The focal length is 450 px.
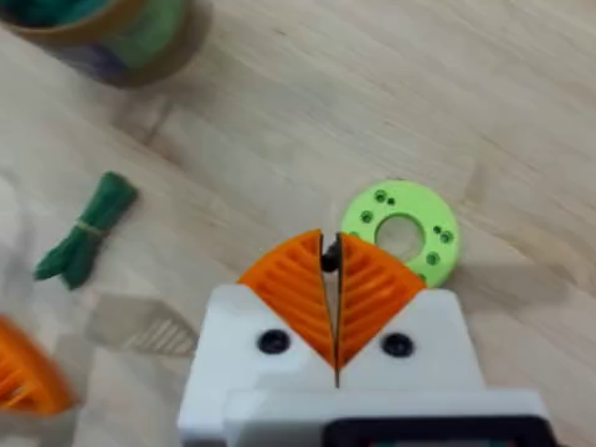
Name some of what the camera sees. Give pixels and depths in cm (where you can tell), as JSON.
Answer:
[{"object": "small dark screw", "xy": [329, 253]}, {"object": "dark green vegetable", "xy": [90, 230], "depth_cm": 37.2}]

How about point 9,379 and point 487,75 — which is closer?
point 9,379

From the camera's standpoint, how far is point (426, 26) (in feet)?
1.227

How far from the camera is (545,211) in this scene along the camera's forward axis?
34.5 centimetres

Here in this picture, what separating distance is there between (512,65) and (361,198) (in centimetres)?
16.9

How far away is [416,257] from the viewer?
1.102 ft

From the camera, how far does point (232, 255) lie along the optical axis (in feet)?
1.229

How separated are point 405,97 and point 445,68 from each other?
41 millimetres

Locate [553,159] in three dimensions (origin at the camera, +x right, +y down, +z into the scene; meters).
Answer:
(0.202, -0.051, 0.348)

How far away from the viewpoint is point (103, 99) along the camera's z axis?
1.330ft

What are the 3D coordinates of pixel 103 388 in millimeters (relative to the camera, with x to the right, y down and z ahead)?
(-156, 133, 377)

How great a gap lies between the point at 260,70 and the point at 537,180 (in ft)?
0.805

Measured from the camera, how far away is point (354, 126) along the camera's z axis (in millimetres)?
373

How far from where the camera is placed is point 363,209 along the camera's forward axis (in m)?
0.344

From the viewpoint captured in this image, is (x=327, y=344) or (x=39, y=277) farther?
(x=39, y=277)

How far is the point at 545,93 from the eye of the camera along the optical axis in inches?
13.96

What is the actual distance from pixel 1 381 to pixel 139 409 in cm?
18.1

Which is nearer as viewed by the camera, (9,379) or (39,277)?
(9,379)
